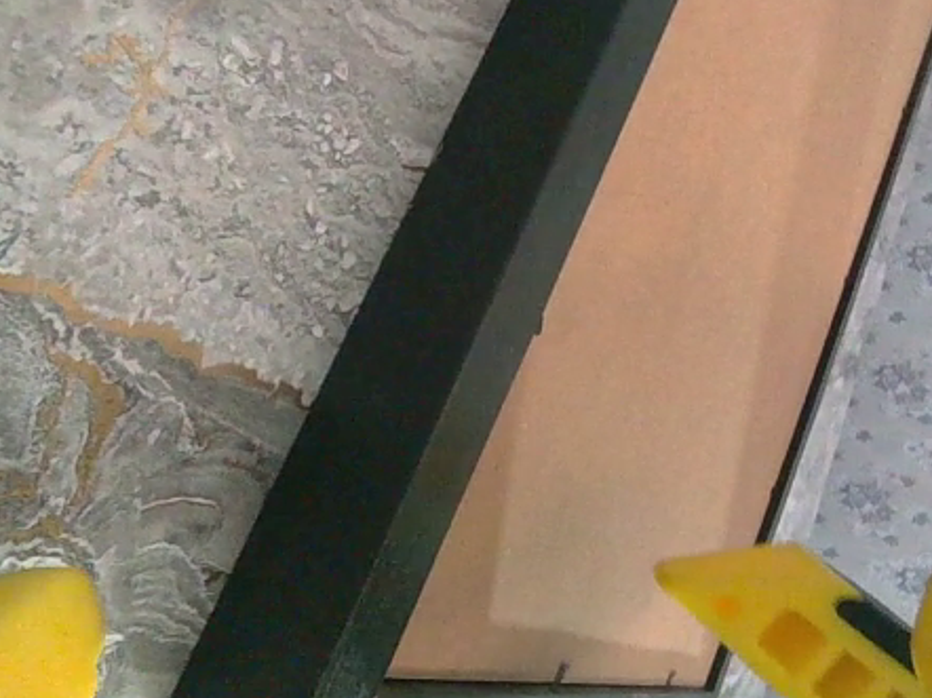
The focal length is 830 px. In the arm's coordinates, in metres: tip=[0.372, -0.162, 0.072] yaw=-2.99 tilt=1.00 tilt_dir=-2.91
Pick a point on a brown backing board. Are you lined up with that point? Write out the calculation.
Brown backing board: pixel (650, 410)
Going straight down, the gripper lands at: (175, 459)
Error right in the image ≈ 0.138 m
Error up in the image ≈ -0.049 m, ignoring height (the point only appears above the landing spot because of the viewpoint)
Image right, in the arm's axes = (cos(yaw), sin(yaw)) = (cos(-2.99), sin(-2.99)) = (-0.989, -0.151)
Image up, in the arm's axes = (-sin(yaw), cos(yaw)) = (0.151, -0.989)
Move = error right × image right + error up × image up = 0.138 × (-0.989, -0.151) + (-0.049) × (0.151, -0.989) = (-0.144, 0.028) m
Target = tip + move = (0.372, -0.162) + (-0.144, 0.028) = (0.228, -0.134) m
Length of the move = √((-0.144)² + 0.028²) = 0.147 m
Lined up (within 0.02 m)? 0.147 ≥ 0.02, so no
